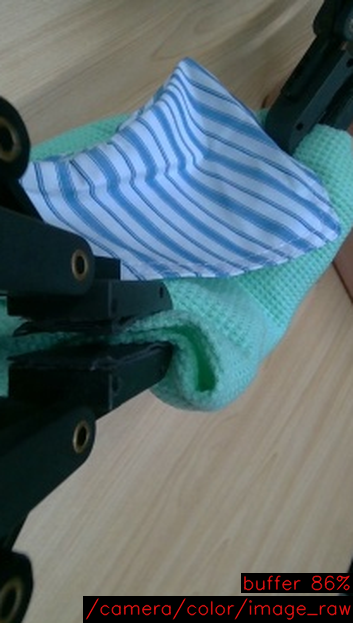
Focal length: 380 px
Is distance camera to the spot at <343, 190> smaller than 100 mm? No
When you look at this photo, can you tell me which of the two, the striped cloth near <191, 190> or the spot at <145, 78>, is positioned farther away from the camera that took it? The spot at <145, 78>
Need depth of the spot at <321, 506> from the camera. Approximately 364 mm
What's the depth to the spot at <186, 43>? Approximately 248 mm
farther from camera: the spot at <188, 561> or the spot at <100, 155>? The spot at <188, 561>
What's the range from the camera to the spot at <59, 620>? Approximately 208 mm
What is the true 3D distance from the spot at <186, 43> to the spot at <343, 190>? Approximately 177 mm
